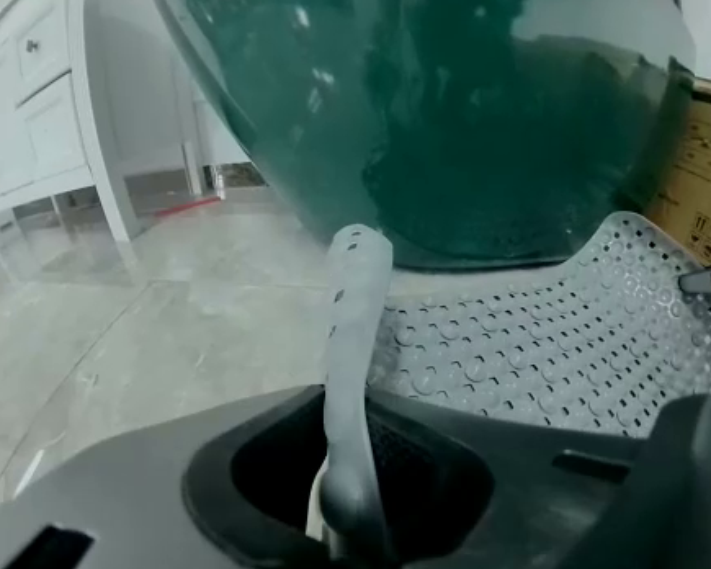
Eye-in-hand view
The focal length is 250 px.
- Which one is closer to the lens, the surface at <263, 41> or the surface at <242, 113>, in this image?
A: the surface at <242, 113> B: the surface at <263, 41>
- B: the surface at <263, 41>
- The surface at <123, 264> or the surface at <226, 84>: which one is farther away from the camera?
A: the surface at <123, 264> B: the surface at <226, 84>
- A: the surface at <123, 264>
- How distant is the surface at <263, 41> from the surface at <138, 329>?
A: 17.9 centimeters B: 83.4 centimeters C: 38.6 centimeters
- C: 38.6 centimeters
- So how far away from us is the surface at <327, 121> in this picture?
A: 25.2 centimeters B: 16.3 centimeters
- A: 25.2 centimeters
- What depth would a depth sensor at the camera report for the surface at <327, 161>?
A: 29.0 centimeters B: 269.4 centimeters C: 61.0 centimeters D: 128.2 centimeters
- A: 29.0 centimeters
